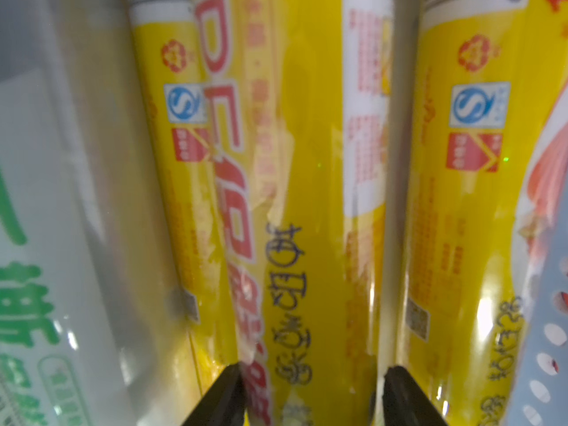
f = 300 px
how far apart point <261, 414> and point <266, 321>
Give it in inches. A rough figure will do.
1 inch
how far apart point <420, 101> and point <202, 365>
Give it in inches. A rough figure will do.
4 inches
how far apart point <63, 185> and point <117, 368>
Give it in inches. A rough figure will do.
2 inches
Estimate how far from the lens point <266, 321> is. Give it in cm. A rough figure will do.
7 centimeters
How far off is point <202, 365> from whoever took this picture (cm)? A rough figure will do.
11 centimeters
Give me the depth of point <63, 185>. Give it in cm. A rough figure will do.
7 centimeters
